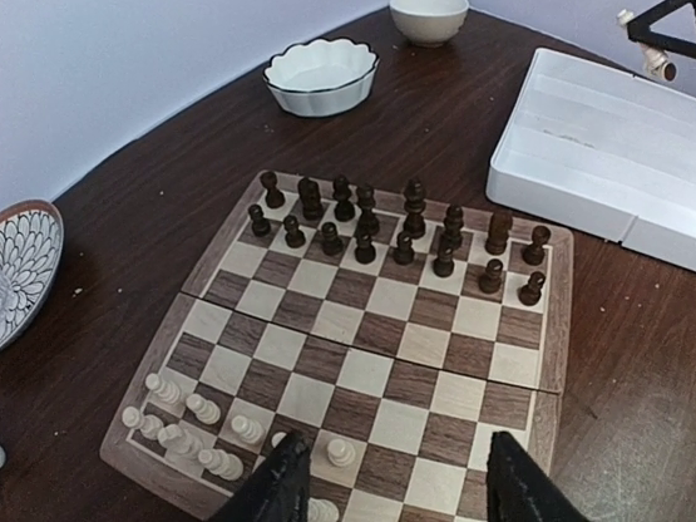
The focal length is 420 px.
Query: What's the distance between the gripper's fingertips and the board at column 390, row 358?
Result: The gap is 17.6 cm.
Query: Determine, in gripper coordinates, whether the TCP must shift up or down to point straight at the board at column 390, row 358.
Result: The gripper should go down.
